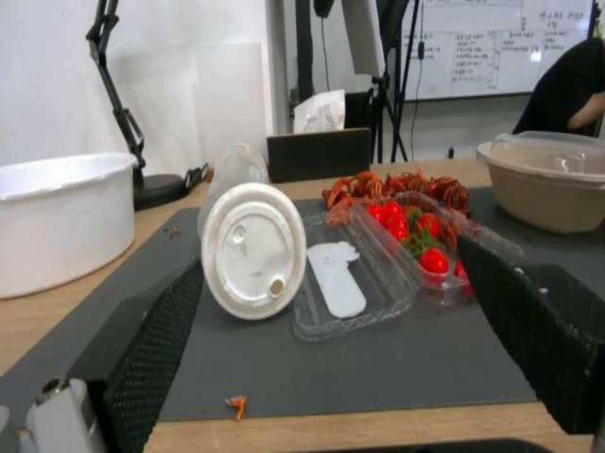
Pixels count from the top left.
Q1. Depth estimate for the white lidded paper cup at pixel [254, 249], please.
A1. 0.265 m

Q2. How far from the camera would you say the spot at pixel [108, 185] is?
A2. 0.389 m

Q3. Report the depth value at the spot at pixel [597, 70].
A3. 1.306 m

Q4. Give the depth of the spot at pixel [449, 73] relative to the camera.
A4. 2.372 m

Q5. what is distance of the spot at pixel [101, 431] to the camera
A5. 0.068 m

